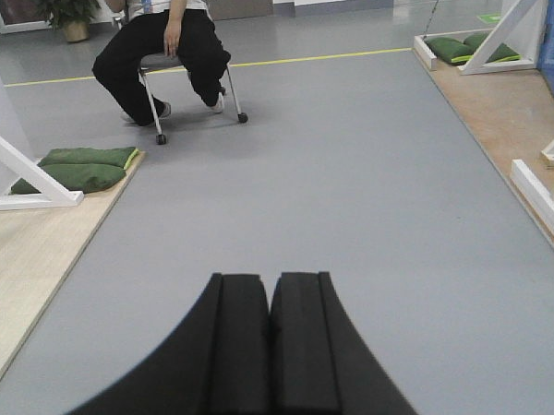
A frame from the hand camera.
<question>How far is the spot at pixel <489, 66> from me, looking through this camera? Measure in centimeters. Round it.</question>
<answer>The camera sees the spot at pixel <489, 66> at a depth of 261 cm.</answer>
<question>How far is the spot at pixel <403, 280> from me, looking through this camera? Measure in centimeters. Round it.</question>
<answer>The camera sees the spot at pixel <403, 280> at a depth of 135 cm.</answer>
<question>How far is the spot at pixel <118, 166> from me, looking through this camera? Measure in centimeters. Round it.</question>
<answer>The camera sees the spot at pixel <118, 166> at a depth of 209 cm.</answer>
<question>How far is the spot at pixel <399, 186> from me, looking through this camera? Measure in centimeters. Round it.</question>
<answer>The camera sees the spot at pixel <399, 186> at a depth of 178 cm.</answer>
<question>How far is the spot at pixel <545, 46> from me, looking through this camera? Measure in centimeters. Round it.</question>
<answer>The camera sees the spot at pixel <545, 46> at a depth of 245 cm.</answer>
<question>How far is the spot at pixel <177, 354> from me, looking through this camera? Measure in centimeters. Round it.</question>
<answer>The camera sees the spot at pixel <177, 354> at a depth of 10 cm.</answer>
